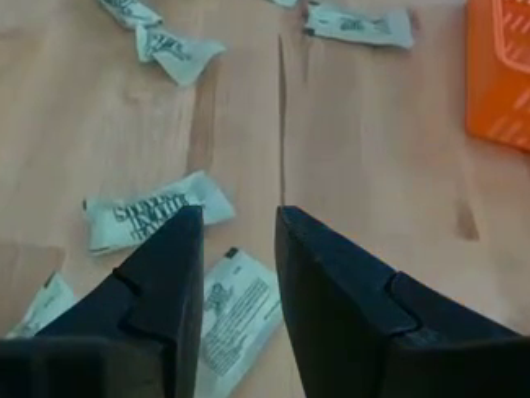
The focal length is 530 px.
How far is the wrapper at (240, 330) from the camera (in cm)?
19.9
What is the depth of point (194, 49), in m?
0.27
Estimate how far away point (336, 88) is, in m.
0.28
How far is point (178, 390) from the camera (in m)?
0.07
